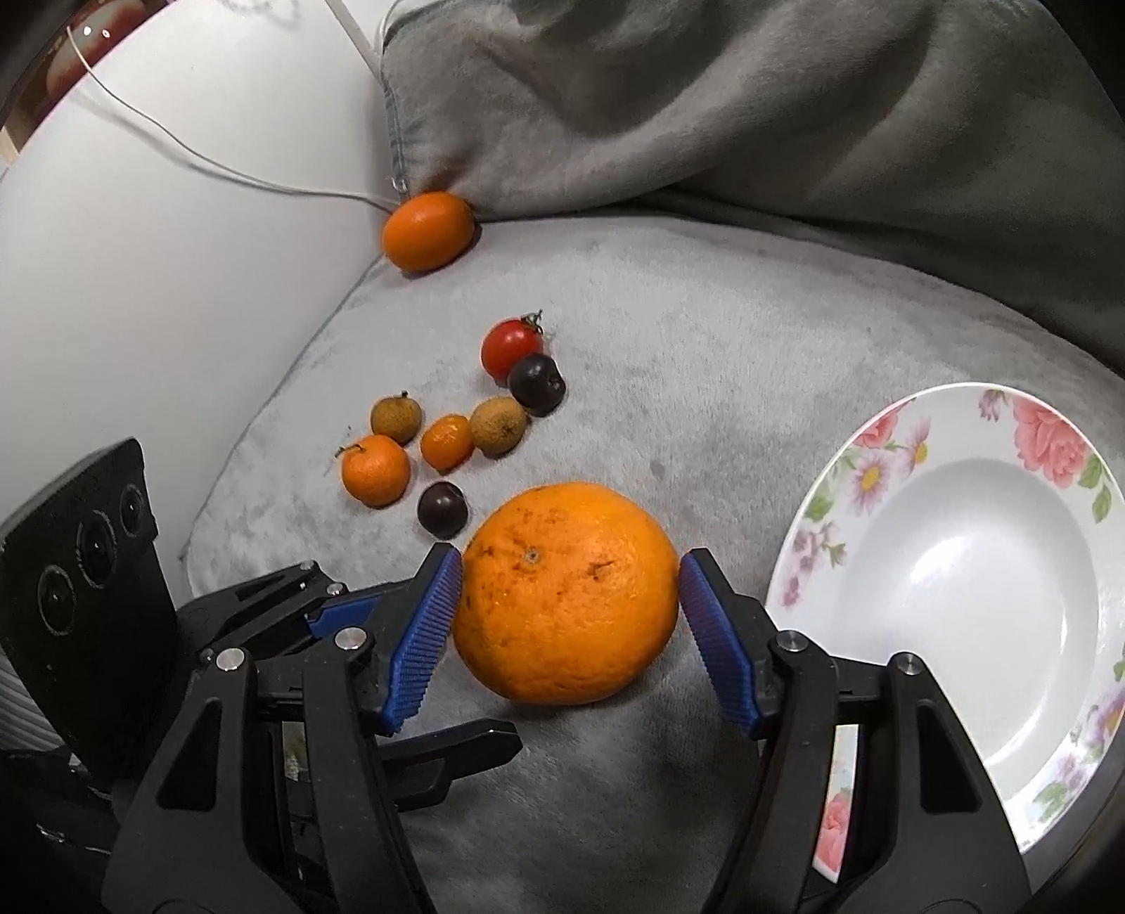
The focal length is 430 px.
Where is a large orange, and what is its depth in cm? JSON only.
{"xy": [568, 597], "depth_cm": 10.7}
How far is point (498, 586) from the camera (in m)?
0.113
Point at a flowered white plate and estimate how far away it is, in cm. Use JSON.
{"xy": [920, 528], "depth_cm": 11.3}
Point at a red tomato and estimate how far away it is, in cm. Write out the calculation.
Pixel: (513, 337)
Edges: (484, 368), (539, 320)
Apparent size = √((539 − 484)² + (368 − 320)²) = 73 px
True size ≈ 3.7 cm
Depth = focal length × true size / apparent size = 430 × 3.7 / 73 = 21.8 cm
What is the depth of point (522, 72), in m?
0.214
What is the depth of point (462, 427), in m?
0.207
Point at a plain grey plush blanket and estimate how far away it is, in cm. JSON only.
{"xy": [541, 87], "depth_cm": 22.0}
